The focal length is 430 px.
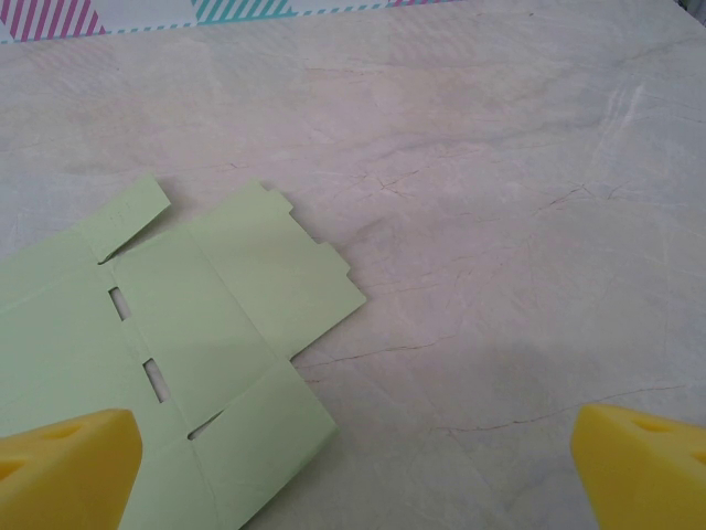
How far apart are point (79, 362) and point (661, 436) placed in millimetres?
193

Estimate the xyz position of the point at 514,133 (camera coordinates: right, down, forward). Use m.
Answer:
(0.095, -0.076, 0.245)

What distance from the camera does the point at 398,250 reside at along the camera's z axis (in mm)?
199

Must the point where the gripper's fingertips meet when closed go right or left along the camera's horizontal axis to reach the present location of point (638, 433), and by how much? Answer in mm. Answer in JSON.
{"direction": "right", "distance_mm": 49}

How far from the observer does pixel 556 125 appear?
9.74 inches

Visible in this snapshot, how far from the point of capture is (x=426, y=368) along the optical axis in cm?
16.3

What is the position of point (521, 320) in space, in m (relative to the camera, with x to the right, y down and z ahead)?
(0.069, 0.022, 0.172)

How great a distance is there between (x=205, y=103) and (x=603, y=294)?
0.857 ft

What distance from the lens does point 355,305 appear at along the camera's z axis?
183mm

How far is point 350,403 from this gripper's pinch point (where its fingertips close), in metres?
0.066

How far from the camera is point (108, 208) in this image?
232mm

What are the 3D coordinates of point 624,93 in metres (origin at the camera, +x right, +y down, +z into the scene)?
(0.169, -0.105, 0.261)

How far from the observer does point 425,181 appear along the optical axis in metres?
0.226

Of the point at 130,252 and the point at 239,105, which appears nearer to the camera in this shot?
the point at 130,252

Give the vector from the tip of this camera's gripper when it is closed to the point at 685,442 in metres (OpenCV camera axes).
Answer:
(0.054, -0.006, -0.022)

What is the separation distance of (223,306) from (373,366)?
0.231 ft

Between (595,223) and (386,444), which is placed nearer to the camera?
(386,444)

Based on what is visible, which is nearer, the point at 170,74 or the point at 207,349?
the point at 207,349

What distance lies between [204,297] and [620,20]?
352 mm

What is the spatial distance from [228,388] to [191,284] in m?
0.056

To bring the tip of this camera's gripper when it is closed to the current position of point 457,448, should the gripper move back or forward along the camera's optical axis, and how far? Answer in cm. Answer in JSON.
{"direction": "forward", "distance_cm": 5.2}

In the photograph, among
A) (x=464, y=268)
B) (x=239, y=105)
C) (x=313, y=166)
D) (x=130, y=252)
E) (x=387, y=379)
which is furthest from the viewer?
(x=239, y=105)

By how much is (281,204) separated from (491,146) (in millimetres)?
120

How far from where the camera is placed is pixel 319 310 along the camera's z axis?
0.182 meters

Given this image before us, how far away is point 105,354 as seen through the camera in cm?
17.7

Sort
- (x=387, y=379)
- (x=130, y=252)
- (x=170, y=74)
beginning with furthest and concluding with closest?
(x=170, y=74) → (x=130, y=252) → (x=387, y=379)

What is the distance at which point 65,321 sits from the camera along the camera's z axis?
18.9 cm
